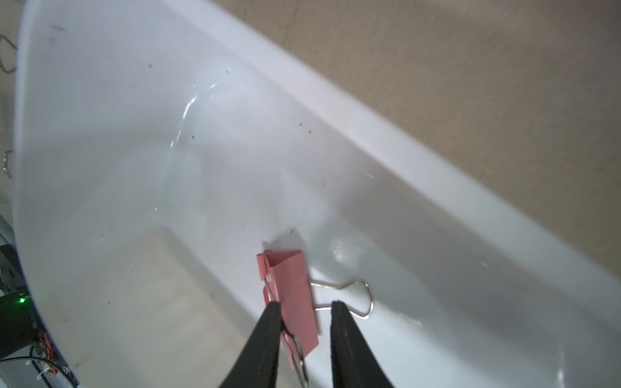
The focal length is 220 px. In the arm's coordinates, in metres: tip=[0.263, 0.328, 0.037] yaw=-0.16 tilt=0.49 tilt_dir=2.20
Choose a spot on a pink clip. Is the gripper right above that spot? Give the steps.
Pink clip: at (281, 265)
Going straight down, the gripper lands at: (325, 284)
Gap right in the picture ≈ -0.020 m
Gap up in the picture ≈ 0.012 m
Picture right, in the arm's axes = (cos(yaw), sin(yaw)) = (cos(-0.16), sin(-0.16)) = (0.987, -0.159)
Picture up, in the arm's axes = (-sin(yaw), cos(yaw)) = (0.159, 0.987)
Move = gap right * picture right + gap up * picture up = -0.020 * (0.987, -0.159) + 0.012 * (0.159, 0.987) = (-0.018, 0.015) m
New position = tip + move = (0.263, 0.328) + (-0.018, 0.015) = (0.245, 0.343) m
Length of the move = sqrt((-0.018)^2 + 0.015^2) = 0.023 m
Lined up (within 0.02 m)? 0.023 >= 0.02, so no
